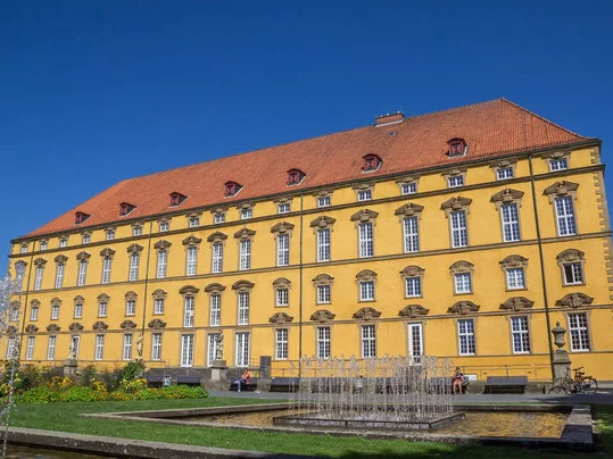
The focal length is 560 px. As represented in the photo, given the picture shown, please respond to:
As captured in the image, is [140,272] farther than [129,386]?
Yes

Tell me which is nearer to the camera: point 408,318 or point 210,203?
point 408,318

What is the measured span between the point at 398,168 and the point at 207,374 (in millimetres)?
18102

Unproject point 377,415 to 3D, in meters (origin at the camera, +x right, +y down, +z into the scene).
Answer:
(2.06, 5.44, 16.55)

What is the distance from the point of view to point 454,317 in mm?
32405

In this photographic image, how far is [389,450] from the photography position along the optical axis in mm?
9323

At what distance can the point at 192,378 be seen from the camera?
35575 millimetres

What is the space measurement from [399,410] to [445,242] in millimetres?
17483

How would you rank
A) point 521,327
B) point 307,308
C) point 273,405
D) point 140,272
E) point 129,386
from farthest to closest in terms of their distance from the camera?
point 140,272 > point 307,308 > point 521,327 > point 129,386 > point 273,405

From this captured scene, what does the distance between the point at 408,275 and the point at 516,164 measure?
29.6 ft

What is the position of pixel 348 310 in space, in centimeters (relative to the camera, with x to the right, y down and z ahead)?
(266, 515, 3577)

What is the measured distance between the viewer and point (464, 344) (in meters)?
32.0

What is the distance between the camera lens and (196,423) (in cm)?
1329

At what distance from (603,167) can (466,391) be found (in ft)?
46.7

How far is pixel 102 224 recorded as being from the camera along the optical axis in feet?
161

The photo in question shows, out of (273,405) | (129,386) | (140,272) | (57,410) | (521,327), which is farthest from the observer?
(140,272)

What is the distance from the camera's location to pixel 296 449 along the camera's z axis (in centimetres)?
934

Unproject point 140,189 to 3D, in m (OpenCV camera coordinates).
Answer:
(-15.79, -3.84, 53.58)

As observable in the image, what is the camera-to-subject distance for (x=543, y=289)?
3045cm

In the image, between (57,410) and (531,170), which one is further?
(531,170)

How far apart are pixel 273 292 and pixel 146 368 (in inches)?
444

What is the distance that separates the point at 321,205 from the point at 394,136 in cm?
779

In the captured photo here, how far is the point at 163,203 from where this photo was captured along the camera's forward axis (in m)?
47.8
